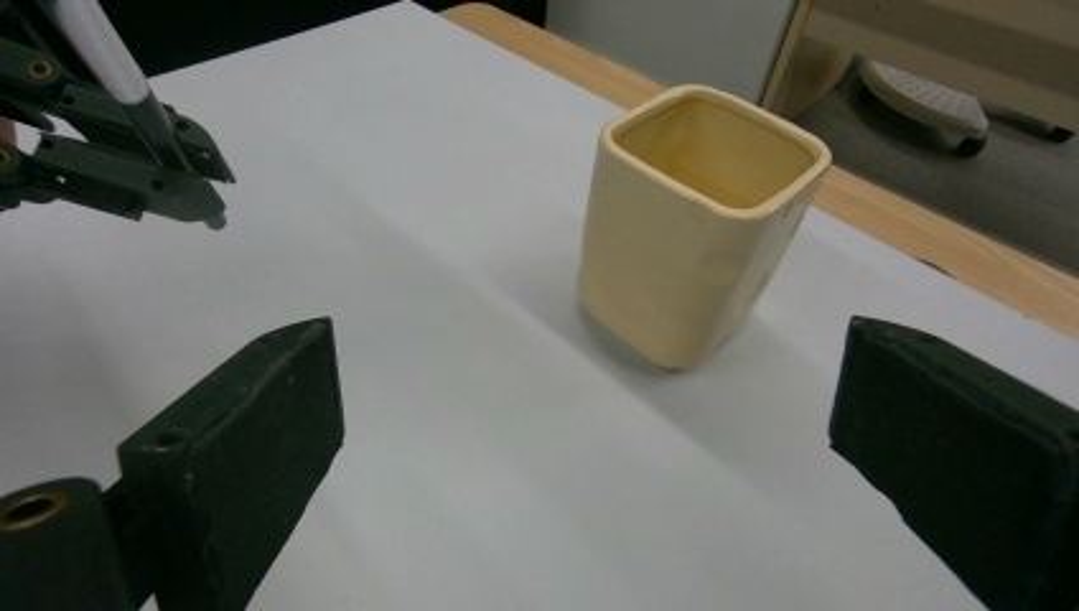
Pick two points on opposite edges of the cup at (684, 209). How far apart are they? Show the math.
Physical span ~ 12.7 cm
Endpoints: (621, 337), (739, 100)
Apparent span = sqrt((739 - 621)**2 + (337 - 100)**2) = 265 px
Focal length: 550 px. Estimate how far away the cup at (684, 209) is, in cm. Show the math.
Distance from the camera = focal length * physical span / apparent span = 550 * 12.7 / 265 = 26.4 cm
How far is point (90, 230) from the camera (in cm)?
33.5
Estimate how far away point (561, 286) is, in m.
0.325
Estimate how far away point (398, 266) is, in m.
0.329
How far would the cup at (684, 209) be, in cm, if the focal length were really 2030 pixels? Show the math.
Distance from the camera = focal length * physical span / apparent span = 2030 * 12.7 / 265 = 97.3 cm
